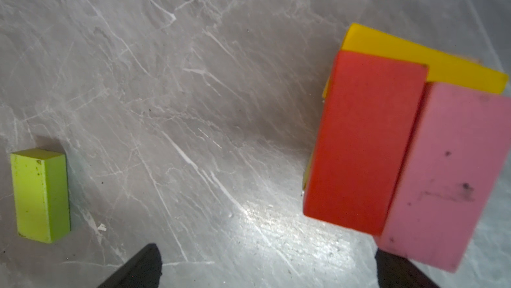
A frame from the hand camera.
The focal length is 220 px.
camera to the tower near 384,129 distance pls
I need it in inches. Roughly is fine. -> Roughly 3 inches
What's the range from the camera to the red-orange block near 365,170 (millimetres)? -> Roughly 80 millimetres
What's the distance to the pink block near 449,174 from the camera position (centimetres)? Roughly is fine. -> Roughly 7 centimetres
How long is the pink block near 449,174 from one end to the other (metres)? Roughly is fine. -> Roughly 0.06 metres
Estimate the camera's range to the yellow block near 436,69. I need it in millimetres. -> Roughly 84 millimetres
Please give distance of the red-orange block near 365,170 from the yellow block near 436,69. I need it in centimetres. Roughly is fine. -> Roughly 5 centimetres
